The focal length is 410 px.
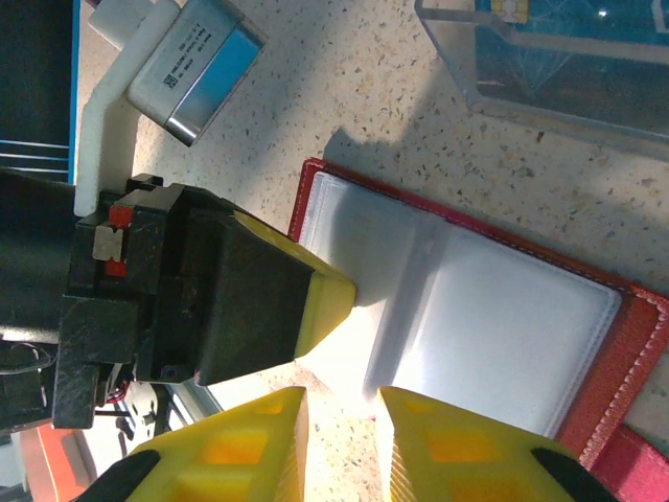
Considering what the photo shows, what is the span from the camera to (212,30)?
0.378 feet

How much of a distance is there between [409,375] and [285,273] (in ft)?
0.22

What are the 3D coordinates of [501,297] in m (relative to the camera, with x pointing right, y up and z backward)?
(0.055, -0.014, -0.136)

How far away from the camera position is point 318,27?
0.652 feet

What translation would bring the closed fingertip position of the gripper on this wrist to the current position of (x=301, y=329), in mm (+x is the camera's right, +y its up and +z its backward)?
(-14, 7, -58)

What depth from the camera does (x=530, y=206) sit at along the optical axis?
5.34 inches

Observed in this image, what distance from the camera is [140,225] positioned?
11.0 centimetres

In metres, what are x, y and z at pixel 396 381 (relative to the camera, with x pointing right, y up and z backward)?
(0.025, -0.052, -0.170)

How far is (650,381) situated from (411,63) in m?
0.14

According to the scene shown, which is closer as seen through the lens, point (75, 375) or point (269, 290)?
point (75, 375)

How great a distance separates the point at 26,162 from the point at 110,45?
270 mm

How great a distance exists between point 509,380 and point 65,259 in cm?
14.8

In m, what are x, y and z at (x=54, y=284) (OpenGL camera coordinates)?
(-0.087, -0.009, -0.125)

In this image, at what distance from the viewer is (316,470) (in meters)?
0.23

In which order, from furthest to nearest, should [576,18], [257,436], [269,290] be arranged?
[269,290] > [576,18] > [257,436]

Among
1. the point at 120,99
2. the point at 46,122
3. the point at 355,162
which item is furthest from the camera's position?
the point at 46,122

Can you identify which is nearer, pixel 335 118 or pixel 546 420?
pixel 546 420

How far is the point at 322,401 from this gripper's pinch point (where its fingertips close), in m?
0.13

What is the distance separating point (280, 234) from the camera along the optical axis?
18.0 cm

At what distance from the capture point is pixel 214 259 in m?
0.14

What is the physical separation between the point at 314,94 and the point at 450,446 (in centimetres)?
17.8

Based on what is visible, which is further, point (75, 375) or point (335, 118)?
point (335, 118)

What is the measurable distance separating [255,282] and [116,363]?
0.05 metres

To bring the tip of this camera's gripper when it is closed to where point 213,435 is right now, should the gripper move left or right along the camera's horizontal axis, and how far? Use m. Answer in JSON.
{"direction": "left", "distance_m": 0.022}

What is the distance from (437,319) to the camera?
154mm

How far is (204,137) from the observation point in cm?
28.5

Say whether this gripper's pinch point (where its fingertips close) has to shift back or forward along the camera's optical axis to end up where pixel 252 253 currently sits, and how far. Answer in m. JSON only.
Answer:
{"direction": "forward", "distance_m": 0.045}
